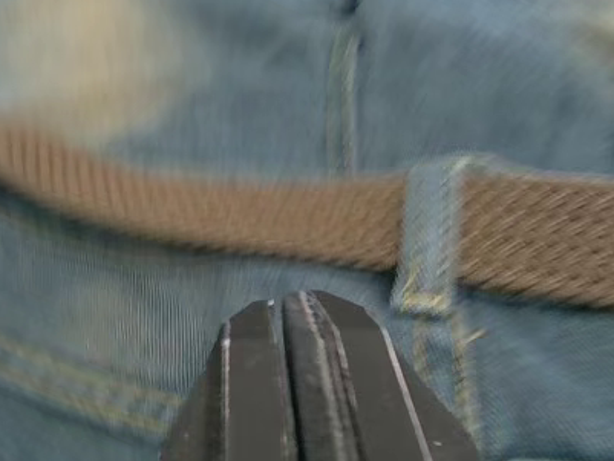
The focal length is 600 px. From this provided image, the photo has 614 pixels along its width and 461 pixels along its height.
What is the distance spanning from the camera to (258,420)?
0.201ft

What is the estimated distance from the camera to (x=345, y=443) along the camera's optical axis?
60 mm

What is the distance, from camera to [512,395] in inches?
4.20

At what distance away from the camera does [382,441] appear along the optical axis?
6.1cm

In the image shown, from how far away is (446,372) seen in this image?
0.358 feet

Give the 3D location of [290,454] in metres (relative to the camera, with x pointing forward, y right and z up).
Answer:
(0.058, -0.002, -0.022)

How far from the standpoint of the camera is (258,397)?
64mm

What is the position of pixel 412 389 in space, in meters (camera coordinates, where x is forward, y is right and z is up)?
(0.068, 0.012, -0.018)

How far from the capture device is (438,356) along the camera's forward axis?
0.363 ft

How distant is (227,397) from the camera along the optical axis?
0.064 meters

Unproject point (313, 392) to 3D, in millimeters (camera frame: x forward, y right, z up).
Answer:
(65, 1, -18)

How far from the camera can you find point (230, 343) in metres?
0.072
